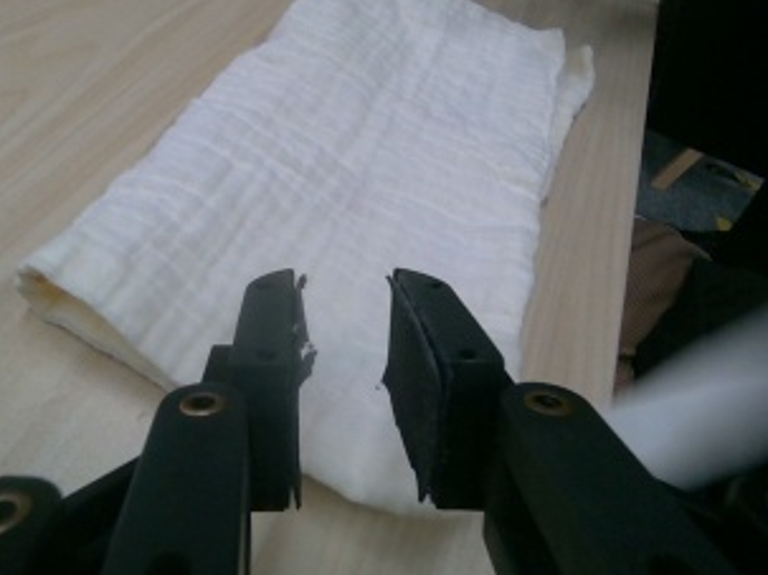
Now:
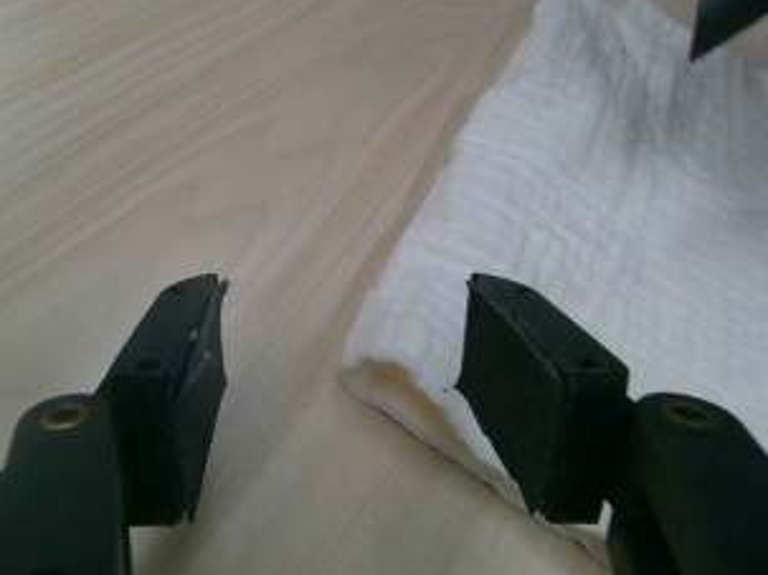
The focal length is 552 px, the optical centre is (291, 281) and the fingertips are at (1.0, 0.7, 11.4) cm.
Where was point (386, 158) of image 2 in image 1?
[141, 55]
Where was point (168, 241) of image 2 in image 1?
out of view
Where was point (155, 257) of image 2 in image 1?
out of view
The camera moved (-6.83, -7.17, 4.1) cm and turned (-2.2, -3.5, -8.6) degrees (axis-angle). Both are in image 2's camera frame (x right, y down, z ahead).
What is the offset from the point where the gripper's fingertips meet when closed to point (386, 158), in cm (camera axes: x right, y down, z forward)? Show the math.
In image 1: (141, 55)
Lens distortion: small
Corrected for the turn = (141, 55) rotated by (2.2, 3.5, 8.6) degrees = (211, 15)
Disparity in x = 211 − 386 = -175 px
Pixels from centre = 211 − 291 = -80 px
Depth = (focal length × move right − pixels from centre × move ahead) / disparity = (552 × (-6.83) − (-80) × 4.1) / (-175) = (-3770.16 − (-328)) / (-175) = -3442.16 / (-175) = 19.7 cm
Right of the camera = (x − centre x) × depth / focal length = (386 − 291) × 19.7 / 552 = 3.4 cm
Down from the camera = (y − centre y) × depth / focal length = (158 − 281) × 19.7 / 552 = -4.4 cm
From the fingertips = (right, down, depth) − fingertips = (3.4, -4.4, 19.7) − (1.0, 0.7, 11.4) = (2.4, -5.1, 8.3) cm
Between the fingers? no
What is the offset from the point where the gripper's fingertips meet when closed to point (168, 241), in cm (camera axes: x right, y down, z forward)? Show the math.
In image 1: out of view, so can't triangulate
Depth by eye ≈ 15.8 cm
Right of the camera = (x − centre x) × depth / focal length = (168 − 291) × 15.8 / 552 = -3.5 cm
Down from the camera = (y − centre y) × depth / focal length = (241 − 281) × 15.8 / 552 = -1.1 cm
From the fingertips = (right, down, depth) − fingertips = (-3.5, -1.1, 15.8) − (1.0, 0.7, 11.4) = (-4.5, -1.8, 4.4) cm
Between the fingers? no
